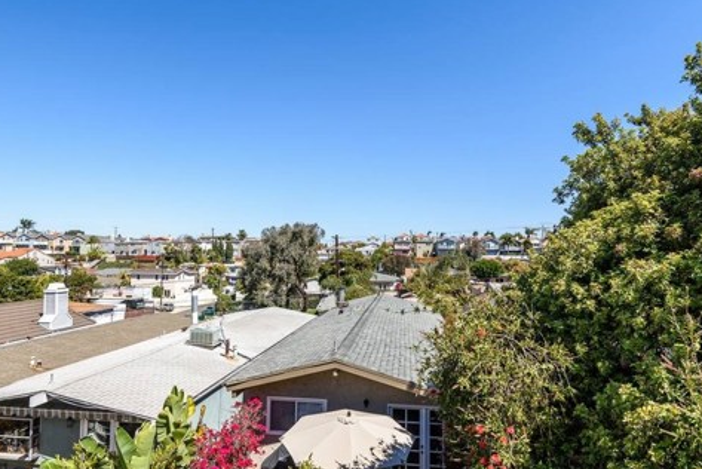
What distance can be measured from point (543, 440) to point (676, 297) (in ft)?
9.49

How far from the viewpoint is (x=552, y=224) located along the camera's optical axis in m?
14.1

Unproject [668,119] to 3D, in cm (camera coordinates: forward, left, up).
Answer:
(981, -797, 286)

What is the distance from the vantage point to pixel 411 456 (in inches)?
430

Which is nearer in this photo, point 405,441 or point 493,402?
point 493,402

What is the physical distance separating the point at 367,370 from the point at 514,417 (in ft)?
16.1

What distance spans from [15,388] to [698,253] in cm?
1705

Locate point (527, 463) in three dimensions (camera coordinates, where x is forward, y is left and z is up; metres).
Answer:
(5.92, -2.68, -3.47)

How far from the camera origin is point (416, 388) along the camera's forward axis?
8.97 meters

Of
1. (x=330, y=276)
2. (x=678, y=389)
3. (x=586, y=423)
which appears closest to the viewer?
(x=678, y=389)

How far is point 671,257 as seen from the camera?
579cm

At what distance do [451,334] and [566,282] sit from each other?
2258mm

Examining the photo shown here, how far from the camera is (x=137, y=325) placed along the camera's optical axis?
24.2 metres

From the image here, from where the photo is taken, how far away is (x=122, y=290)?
66.0 m

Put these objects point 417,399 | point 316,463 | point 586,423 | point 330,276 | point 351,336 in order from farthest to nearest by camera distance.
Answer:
point 330,276 > point 351,336 > point 417,399 > point 316,463 > point 586,423

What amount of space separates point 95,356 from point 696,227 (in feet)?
66.2

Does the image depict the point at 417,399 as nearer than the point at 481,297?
No

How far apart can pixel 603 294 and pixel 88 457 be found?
1023 cm

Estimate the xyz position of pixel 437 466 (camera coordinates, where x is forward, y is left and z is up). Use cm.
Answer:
(1073, -236, -633)

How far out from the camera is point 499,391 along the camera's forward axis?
620cm

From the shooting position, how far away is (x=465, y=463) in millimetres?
8099

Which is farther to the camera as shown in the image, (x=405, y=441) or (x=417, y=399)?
(x=417, y=399)

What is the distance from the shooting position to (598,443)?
5.29 metres
